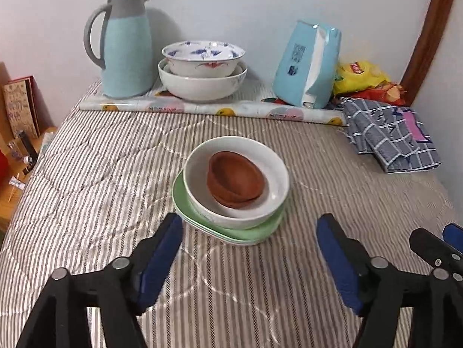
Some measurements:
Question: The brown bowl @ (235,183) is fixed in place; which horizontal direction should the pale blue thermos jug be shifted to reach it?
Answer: Right.

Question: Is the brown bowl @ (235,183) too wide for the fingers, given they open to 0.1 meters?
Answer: Nope.

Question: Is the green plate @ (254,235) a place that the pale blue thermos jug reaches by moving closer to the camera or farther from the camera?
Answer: Closer.

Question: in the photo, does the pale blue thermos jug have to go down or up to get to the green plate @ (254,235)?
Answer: Down.

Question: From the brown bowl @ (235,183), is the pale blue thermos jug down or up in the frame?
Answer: Up.

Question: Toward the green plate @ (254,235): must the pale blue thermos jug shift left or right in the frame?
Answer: Right.

